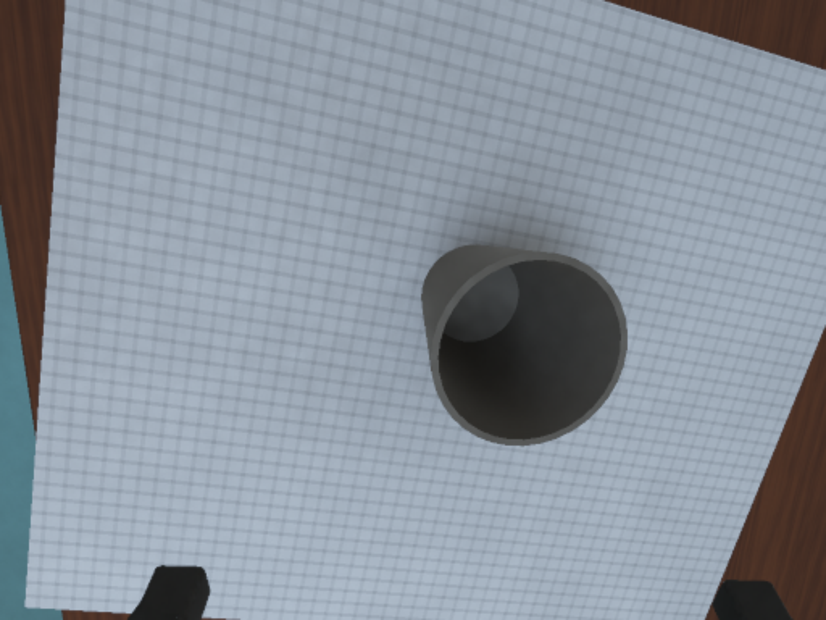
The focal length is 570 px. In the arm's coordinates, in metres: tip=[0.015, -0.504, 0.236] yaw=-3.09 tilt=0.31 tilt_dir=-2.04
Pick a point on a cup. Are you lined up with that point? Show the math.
Cup: at (521, 341)
Where the gripper would land: (368, 294)
Offset right in the picture ~ 0.079 m
Offset up in the picture ~ -0.019 m
Picture right, in the arm's axes = (cos(yaw), sin(yaw)) = (cos(-3.09), sin(-3.09)) = (-0.999, -0.052)
Picture up, in the arm's axes = (-sin(yaw), cos(yaw)) = (0.052, -0.999)
Move = offset right * picture right + offset up * picture up = 0.079 * (-0.999, -0.052) + (-0.019) * (0.052, -0.999) = (-0.080, 0.015) m
Target = tip + move = (0.015, -0.504) + (-0.080, 0.015) = (-0.065, -0.489) m
Distance to move = sqrt((-0.080)**2 + 0.015**2) = 0.081 m
Lined up (within 0.02 m)? 0.081 >= 0.02, so no
